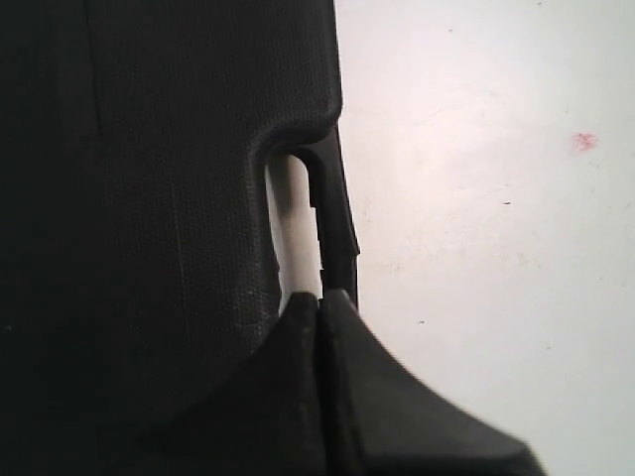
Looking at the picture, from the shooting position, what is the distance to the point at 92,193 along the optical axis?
0.181m

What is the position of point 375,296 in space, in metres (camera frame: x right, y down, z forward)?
(0.033, 0.044, 0.271)

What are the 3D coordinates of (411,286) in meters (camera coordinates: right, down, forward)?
(0.054, 0.040, 0.276)

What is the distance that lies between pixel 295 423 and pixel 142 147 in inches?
5.89

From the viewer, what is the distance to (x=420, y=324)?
0.908ft

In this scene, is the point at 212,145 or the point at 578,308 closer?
the point at 212,145

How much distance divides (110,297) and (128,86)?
0.079 meters

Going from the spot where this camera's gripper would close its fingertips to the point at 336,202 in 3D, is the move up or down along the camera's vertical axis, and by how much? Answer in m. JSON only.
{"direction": "up", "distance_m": 0.037}

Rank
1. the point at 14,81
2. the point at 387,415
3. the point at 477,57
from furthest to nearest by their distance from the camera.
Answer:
the point at 477,57
the point at 14,81
the point at 387,415

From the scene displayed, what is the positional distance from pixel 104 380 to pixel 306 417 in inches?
5.69

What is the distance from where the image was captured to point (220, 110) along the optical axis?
196 millimetres

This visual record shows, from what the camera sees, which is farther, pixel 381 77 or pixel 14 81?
pixel 381 77

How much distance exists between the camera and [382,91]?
0.274 meters

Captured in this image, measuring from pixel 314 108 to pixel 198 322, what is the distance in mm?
99

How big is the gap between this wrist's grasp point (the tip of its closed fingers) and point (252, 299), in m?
0.082

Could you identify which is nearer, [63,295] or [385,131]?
[63,295]

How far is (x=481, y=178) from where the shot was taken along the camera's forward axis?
0.944 ft

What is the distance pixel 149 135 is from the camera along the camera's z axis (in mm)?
188

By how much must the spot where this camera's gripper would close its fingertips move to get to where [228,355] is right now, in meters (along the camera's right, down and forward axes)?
(-0.036, 0.023, 0.075)

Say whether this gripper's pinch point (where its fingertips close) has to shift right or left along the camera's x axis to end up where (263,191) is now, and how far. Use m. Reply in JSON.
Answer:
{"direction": "left", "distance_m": 0.023}

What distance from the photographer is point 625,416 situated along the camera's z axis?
31.1 centimetres

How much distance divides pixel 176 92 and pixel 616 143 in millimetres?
273

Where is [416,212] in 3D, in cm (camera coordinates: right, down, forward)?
(5.7, -0.2, 27.7)

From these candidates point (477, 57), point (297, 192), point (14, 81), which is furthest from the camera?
point (477, 57)

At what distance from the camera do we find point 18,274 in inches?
6.90

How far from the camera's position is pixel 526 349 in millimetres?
293

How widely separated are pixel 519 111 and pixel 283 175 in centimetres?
15.0
